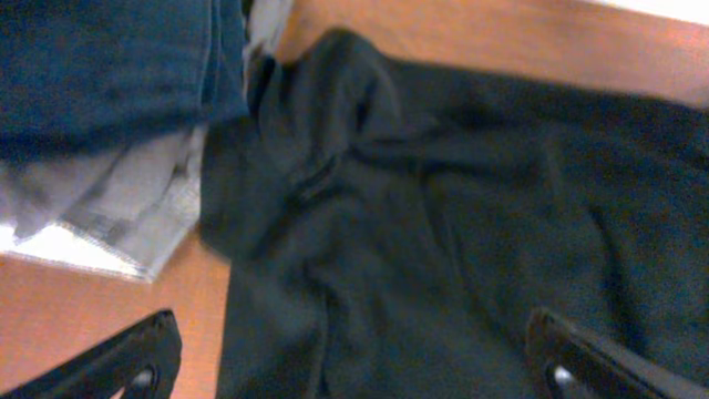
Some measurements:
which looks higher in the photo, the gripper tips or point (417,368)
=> the gripper tips
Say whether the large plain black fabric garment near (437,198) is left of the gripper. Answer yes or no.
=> no
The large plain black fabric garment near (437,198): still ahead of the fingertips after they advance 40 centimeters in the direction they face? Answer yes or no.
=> no
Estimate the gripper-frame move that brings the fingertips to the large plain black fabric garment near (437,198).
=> right: 5.9 centimeters; down: 4.2 centimeters; forward: 16.4 centimeters
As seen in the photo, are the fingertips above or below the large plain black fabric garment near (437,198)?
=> below
